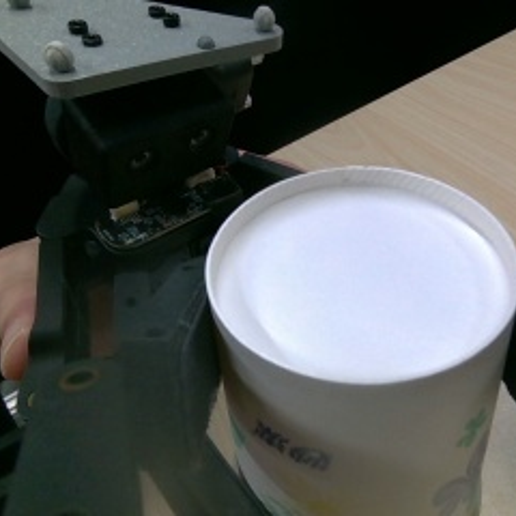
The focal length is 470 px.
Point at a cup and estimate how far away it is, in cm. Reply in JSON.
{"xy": [364, 265], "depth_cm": 8.2}
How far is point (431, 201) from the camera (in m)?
0.092
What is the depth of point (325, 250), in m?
0.085
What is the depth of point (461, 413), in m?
0.074
